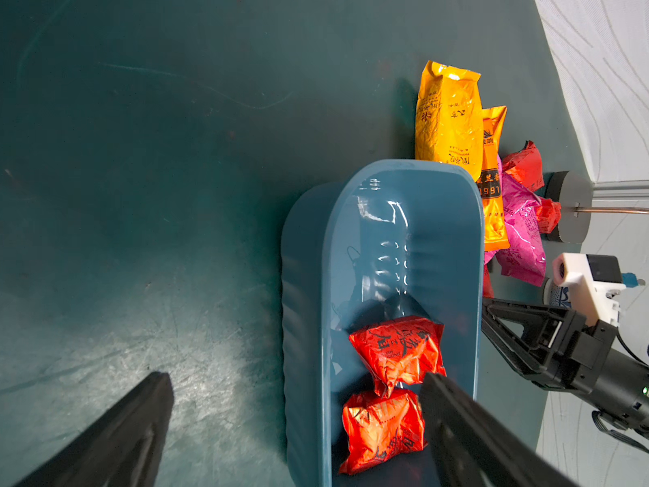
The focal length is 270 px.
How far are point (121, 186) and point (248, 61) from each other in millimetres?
101

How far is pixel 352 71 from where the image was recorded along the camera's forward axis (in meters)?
0.21

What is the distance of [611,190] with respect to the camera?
72.8 cm

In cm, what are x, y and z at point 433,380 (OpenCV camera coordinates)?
(3.6, 4.3, 9.6)

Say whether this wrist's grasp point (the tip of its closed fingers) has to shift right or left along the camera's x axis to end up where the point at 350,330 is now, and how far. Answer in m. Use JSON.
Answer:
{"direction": "right", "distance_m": 0.030}

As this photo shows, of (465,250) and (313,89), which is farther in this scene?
(465,250)

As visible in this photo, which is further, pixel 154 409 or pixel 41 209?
pixel 41 209

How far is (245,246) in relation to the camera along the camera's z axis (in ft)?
0.56

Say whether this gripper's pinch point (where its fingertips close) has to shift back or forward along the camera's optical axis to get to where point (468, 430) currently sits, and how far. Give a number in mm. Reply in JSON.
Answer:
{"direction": "back", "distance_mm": 18}

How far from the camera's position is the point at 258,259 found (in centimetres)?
17.7

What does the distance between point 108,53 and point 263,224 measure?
4.45 inches

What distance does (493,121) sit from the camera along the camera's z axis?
28.0cm

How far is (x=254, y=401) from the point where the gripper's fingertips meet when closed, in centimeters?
11.1

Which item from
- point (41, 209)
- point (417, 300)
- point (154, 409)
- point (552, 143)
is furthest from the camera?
point (552, 143)

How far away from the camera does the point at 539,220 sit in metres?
0.37

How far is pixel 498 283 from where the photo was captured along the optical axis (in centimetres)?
40.7

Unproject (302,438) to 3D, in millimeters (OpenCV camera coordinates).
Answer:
(-14, 109, 164)

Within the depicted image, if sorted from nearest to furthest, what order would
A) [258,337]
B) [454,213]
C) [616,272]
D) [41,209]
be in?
[41,209] → [258,337] → [454,213] → [616,272]

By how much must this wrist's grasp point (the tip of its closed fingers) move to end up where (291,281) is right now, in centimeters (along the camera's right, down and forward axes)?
(-1.2, -2.7, 6.8)

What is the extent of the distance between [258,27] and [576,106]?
2.159ft

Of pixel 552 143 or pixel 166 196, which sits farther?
pixel 552 143

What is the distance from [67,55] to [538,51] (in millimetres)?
569

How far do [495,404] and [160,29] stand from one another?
22.10 inches

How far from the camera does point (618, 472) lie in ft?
2.00

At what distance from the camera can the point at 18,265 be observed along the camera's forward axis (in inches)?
4.18

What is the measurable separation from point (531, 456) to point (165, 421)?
10.3cm

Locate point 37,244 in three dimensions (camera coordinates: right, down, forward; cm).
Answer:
(-12.9, 0.1, 10.9)
